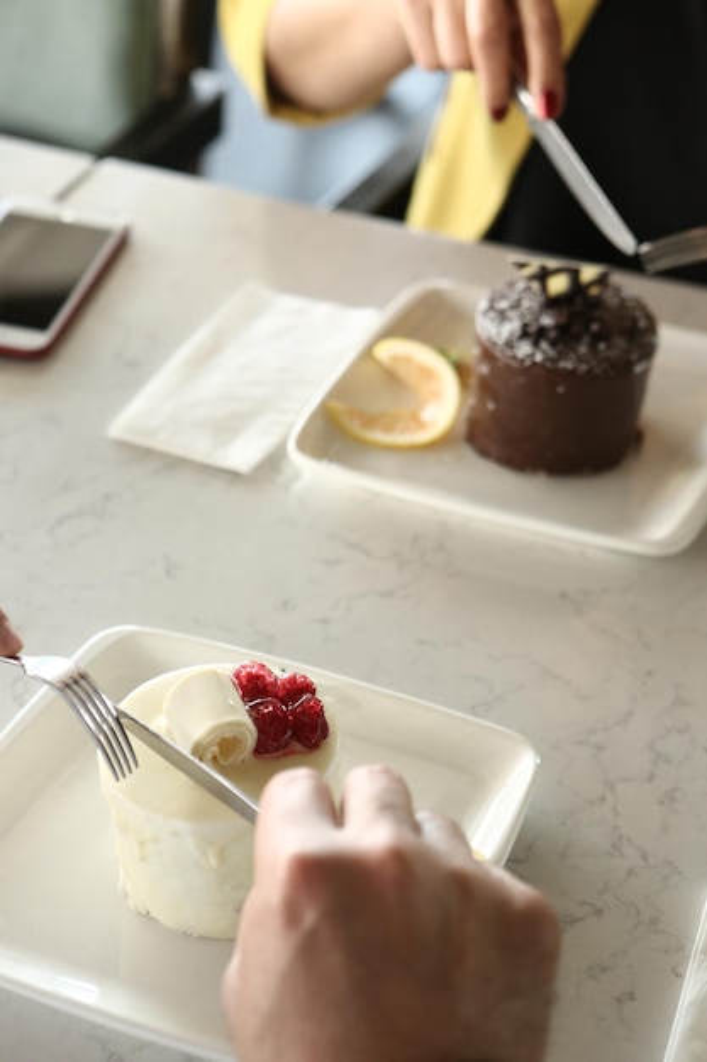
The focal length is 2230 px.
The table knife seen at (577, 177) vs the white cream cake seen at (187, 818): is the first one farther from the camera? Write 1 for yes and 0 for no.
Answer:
1
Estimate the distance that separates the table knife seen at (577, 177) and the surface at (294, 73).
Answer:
29.6 cm
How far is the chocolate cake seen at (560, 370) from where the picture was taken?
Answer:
96.7 cm
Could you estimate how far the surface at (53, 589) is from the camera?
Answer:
90.2 cm
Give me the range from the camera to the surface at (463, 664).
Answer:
88.1 cm
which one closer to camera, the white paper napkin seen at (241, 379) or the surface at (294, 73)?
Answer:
the white paper napkin seen at (241, 379)
